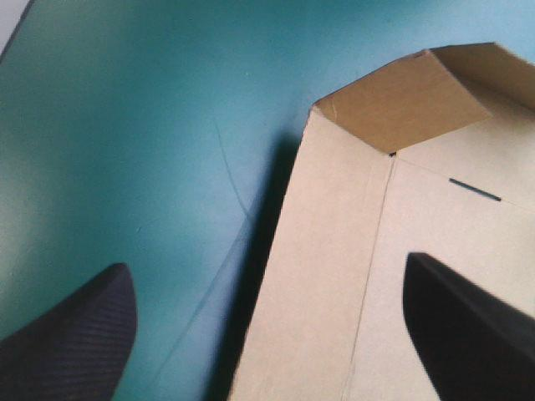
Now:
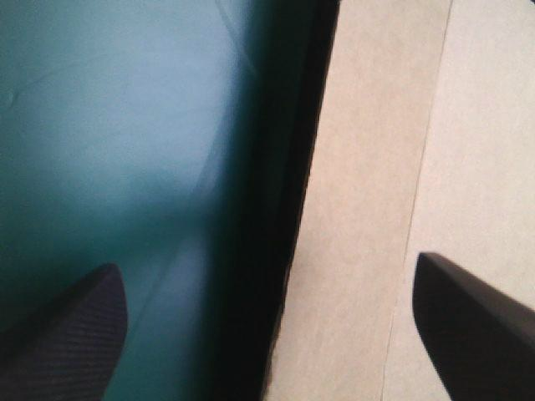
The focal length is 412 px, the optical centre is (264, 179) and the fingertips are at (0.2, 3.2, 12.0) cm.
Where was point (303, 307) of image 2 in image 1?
[257, 360]
